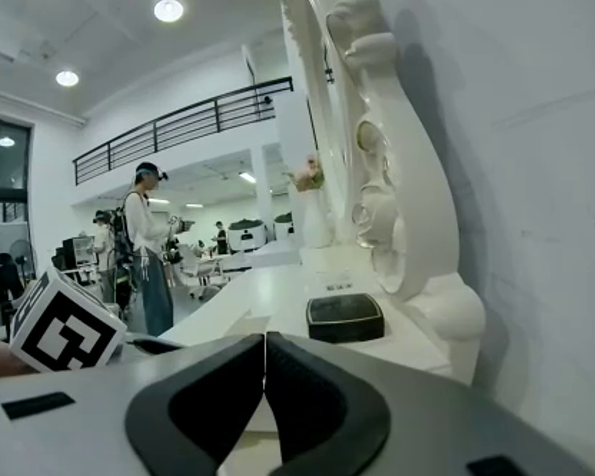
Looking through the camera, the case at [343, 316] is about 0.2 m away.
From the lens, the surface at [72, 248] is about 2.2 m away.
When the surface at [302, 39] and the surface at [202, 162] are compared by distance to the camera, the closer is the surface at [302, 39].
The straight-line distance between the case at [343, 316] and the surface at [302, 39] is 0.7 m.
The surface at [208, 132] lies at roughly 3.6 m from the camera.
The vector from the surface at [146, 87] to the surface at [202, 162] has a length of 2.6 m.
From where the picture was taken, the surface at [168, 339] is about 0.4 m away.
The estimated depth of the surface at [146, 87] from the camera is 3.6 m.
